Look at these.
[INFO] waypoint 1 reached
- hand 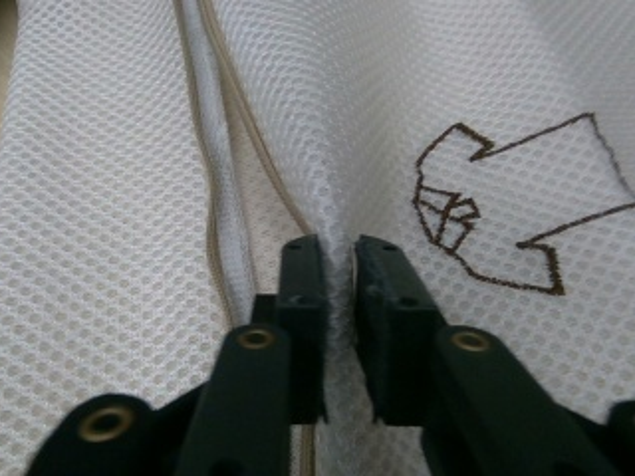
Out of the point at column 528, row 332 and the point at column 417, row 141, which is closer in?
The point at column 528, row 332.
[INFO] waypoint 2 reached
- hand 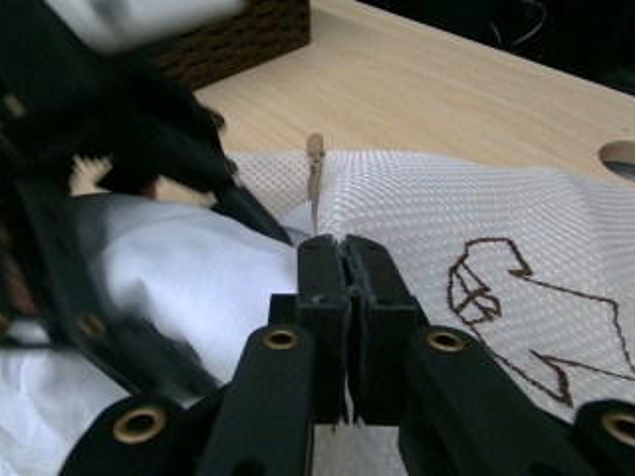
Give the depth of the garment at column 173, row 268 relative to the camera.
4.3 in.
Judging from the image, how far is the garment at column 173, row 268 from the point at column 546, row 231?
8.3 in.
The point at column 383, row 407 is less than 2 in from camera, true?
No.
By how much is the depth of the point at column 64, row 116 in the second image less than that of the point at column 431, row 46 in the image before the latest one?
1.8 in.
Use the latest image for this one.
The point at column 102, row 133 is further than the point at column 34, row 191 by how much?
0.8 in.
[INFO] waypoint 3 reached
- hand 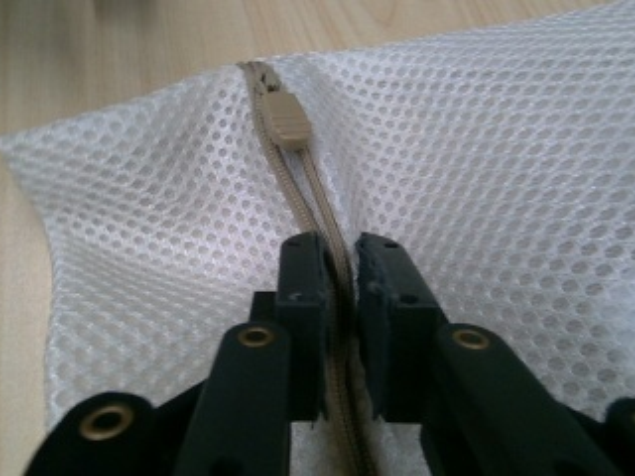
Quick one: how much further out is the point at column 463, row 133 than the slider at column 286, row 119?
1.3 in.
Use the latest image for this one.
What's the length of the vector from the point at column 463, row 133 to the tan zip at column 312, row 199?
2.3 in.
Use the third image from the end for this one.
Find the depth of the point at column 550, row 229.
4.8 in.
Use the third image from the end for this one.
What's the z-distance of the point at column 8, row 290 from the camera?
3.8 in.
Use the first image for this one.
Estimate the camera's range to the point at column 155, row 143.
5.0 in.
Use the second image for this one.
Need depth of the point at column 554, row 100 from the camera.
14.3 in.
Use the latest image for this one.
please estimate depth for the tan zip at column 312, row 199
3.9 in.
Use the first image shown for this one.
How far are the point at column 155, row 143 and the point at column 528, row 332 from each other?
4.4 in.
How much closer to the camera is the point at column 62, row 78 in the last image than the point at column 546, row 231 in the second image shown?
4.2 in.
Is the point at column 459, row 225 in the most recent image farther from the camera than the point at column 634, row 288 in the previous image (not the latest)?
No.
